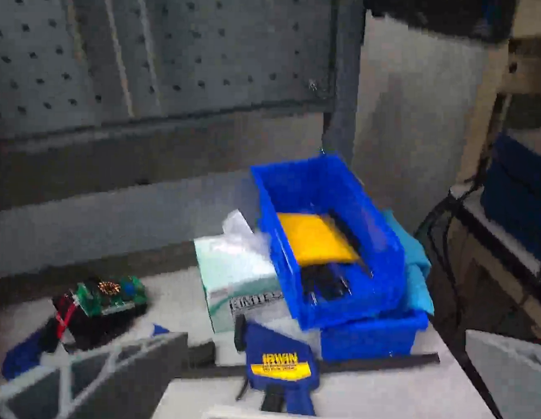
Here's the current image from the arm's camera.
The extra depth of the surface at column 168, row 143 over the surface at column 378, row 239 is 3.3 in.
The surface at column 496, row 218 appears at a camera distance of 23.1 in.
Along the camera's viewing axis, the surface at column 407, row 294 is 15.9 in out.
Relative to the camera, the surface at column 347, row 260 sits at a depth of 16.7 in.
